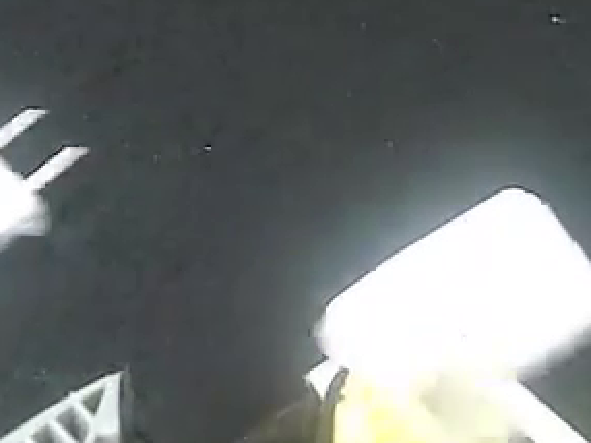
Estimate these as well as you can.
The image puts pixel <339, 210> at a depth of 21.0 cm.
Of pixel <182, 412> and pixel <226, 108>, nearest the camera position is pixel <182, 412>.
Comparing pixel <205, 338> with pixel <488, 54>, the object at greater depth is pixel <488, 54>.
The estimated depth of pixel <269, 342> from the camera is 19.4 cm.
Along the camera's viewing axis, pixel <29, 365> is 18.5 cm out.
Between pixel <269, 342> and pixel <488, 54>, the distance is 9.2 cm.
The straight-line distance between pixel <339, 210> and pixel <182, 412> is 5.8 cm.
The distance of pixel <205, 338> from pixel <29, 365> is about 3.6 cm.
